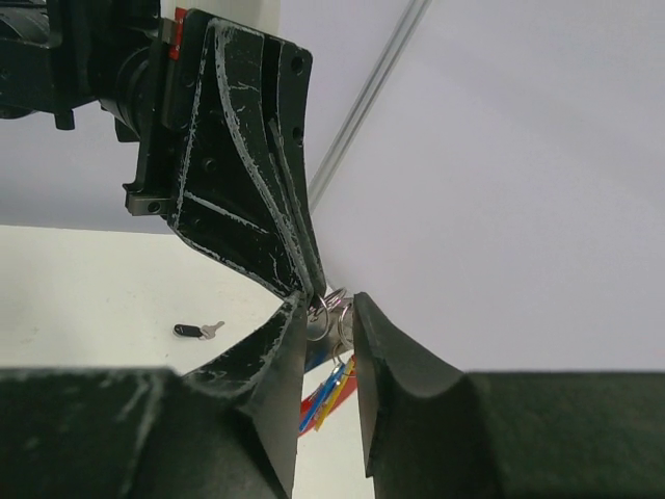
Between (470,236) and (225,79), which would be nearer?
(225,79)

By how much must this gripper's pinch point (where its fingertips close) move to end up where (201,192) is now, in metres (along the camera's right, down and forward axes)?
(-0.061, -0.046, 0.040)

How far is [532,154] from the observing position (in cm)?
67.8

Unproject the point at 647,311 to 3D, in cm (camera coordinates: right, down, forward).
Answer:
(44.2, 8.3, 56.4)

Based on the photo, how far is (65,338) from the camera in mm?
525

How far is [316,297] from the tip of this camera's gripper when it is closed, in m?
0.031

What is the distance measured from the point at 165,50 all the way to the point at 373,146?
0.780m

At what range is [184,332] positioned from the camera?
0.623 metres

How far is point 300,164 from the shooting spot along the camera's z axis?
0.628 feet

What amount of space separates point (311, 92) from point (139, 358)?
1.974ft

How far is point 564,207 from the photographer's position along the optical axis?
0.642 metres

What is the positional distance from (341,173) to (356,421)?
0.568 metres

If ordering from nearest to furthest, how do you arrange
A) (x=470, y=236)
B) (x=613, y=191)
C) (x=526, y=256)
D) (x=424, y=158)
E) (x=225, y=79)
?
(x=225, y=79) < (x=613, y=191) < (x=526, y=256) < (x=470, y=236) < (x=424, y=158)

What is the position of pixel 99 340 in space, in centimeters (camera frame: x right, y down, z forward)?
(-32.1, 12.0, 54.8)

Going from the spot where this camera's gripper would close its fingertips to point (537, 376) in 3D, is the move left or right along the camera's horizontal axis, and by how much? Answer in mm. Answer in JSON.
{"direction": "right", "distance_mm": 19}

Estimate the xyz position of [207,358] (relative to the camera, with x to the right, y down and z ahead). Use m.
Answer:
(-0.194, 0.161, 0.616)

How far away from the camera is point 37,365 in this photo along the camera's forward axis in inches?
18.83

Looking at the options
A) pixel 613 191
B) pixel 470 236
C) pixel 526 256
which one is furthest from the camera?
pixel 470 236

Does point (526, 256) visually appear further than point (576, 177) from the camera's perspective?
Yes

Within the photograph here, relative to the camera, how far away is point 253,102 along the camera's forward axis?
17.4cm

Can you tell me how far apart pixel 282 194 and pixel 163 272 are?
60.9 cm

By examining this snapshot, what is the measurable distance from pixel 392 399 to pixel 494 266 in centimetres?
70.2

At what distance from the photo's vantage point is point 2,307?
517 millimetres

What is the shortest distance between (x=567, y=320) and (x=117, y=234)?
2.568 ft

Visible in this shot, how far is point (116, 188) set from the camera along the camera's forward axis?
29.48 inches

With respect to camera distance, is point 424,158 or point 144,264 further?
point 424,158

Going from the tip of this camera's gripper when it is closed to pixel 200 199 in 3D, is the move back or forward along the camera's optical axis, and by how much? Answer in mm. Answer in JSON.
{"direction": "forward", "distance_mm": 40}
